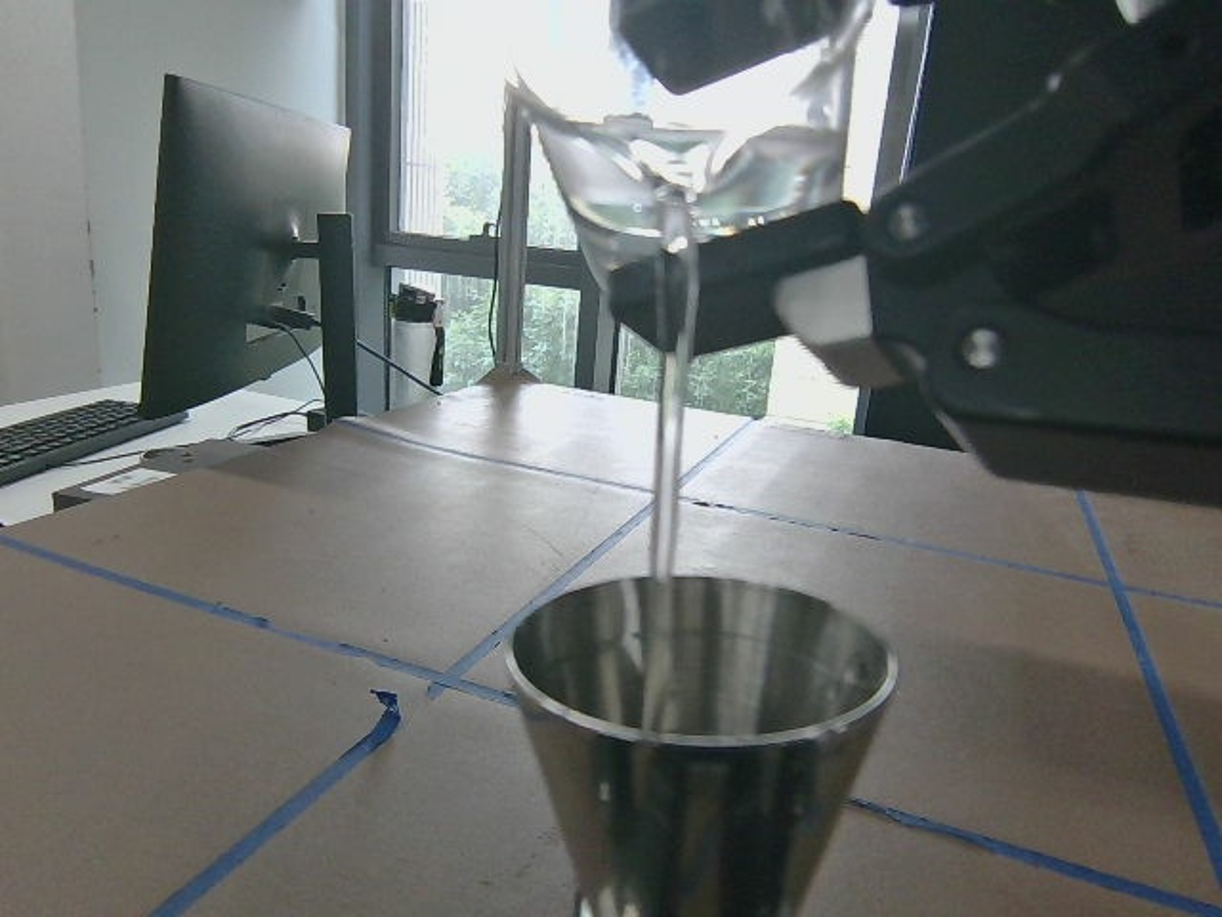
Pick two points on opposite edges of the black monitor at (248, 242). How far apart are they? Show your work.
Physical span ≈ 31.4 cm
Edge pixels: (247, 384), (250, 99)
Span in the image = √((250 - 247)² + (384 - 99)²) = 285 px
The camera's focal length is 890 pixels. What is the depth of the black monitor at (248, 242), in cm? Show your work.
Depth = focal length × physical span / span in the image = 890 × 31.4 / 285 = 98.1 cm
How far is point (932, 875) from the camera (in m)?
0.393
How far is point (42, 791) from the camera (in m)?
0.397
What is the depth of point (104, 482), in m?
0.881
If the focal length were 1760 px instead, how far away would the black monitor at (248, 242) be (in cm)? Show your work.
Depth = focal length × physical span / span in the image = 1760 × 31.4 / 285 = 193.9 cm
